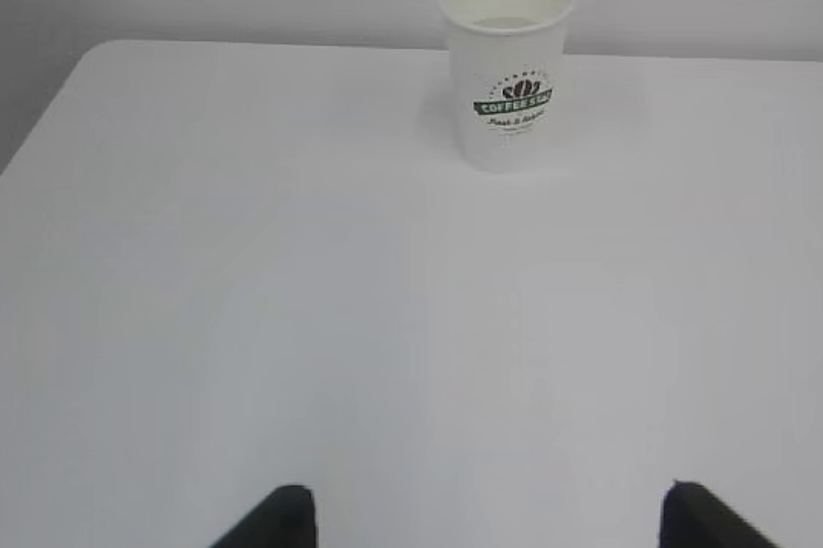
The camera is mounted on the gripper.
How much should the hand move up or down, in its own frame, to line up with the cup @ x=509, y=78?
up 0.057 m
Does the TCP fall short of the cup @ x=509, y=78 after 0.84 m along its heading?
no
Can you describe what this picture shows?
A white cup with a coffee logo stands near the far edge of a plain white surface, with two dark gripper fingertips visible at the bottom of the view.
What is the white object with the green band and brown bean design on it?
A paper coffee cup
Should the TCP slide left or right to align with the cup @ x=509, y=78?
right
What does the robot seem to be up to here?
Possibly reaching for a cup
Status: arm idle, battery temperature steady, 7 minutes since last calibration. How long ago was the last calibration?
The last calibration was 7 minutes ago.
